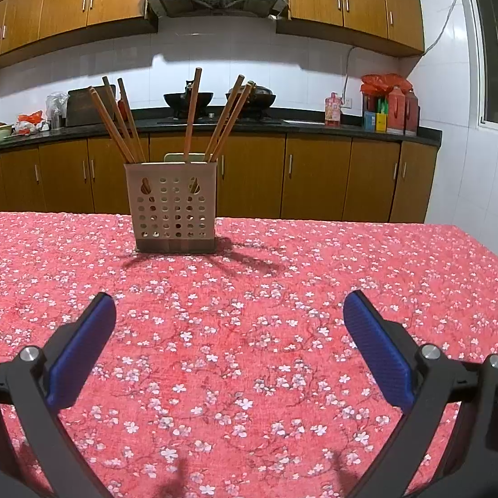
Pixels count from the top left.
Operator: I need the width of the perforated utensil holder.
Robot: 12.8 cm
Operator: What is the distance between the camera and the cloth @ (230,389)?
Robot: 20.7 cm
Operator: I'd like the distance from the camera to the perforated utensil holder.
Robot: 39.4 cm
